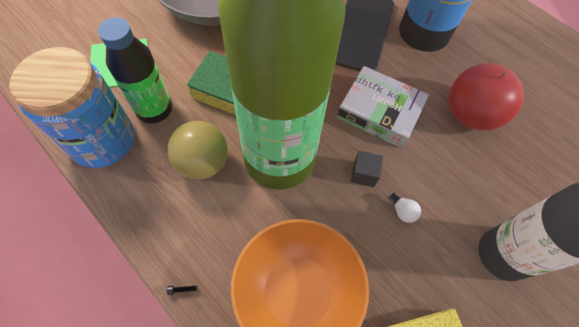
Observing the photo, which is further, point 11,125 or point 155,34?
point 11,125

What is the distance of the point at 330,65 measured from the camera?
0.28m

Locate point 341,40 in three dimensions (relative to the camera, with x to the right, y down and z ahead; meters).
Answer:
(0.074, -0.176, 0.552)

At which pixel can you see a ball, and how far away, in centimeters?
(197, 150), 40.8 centimeters

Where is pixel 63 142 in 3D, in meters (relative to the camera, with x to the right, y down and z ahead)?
(-0.234, -0.022, 0.401)

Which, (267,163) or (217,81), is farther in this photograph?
(217,81)

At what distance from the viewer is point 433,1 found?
48.7 cm

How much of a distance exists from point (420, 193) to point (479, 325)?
0.501ft

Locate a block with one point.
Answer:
[366, 169]

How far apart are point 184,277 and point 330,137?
0.24 metres

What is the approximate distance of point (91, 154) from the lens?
1.408ft

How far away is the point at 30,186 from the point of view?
143.9 cm

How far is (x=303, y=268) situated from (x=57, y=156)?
324 millimetres

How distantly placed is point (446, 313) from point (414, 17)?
14.79 inches

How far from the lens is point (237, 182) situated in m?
0.46

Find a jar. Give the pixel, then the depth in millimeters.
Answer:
[73,105], 363 millimeters

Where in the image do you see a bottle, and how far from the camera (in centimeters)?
(134, 71), 40.6 centimeters

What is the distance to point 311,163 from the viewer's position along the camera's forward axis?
439 millimetres

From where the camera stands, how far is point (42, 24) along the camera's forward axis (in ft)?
1.83

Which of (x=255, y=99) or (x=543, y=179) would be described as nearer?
(x=255, y=99)

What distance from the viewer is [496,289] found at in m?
0.42
